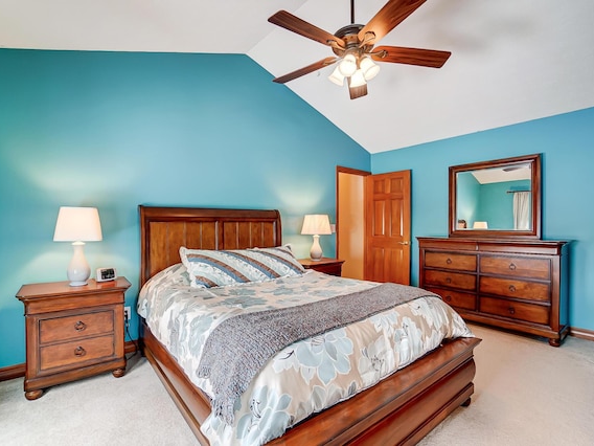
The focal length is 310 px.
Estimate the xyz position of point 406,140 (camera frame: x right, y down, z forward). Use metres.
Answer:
(1.63, -1.22, 4.60)

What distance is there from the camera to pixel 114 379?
93.1 inches

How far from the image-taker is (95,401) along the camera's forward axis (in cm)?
207

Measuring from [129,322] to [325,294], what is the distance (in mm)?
1919

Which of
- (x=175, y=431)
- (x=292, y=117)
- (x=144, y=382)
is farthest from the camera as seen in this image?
(x=292, y=117)

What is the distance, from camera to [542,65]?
9.52 ft

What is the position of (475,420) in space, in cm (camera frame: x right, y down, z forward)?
(111, 122, 192)

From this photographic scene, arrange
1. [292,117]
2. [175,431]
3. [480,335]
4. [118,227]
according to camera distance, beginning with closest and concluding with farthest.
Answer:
1. [175,431]
2. [118,227]
3. [480,335]
4. [292,117]

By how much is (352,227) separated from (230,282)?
364 centimetres

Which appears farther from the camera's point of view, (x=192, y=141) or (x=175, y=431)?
(x=192, y=141)

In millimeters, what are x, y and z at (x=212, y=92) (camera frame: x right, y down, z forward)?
(-919, -1418, 3322)

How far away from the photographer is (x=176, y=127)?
3.09 m

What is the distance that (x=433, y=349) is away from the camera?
1.93 meters

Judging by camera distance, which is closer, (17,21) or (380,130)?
(17,21)

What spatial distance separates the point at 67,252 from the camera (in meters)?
2.55

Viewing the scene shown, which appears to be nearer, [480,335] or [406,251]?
[480,335]

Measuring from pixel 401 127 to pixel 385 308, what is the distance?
3274 millimetres

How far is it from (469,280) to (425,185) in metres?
1.53

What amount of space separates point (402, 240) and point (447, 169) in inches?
47.3

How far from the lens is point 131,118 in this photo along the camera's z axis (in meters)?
2.83

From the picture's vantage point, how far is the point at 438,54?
84.0 inches

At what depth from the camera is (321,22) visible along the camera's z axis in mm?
2903

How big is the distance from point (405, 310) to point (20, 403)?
261cm
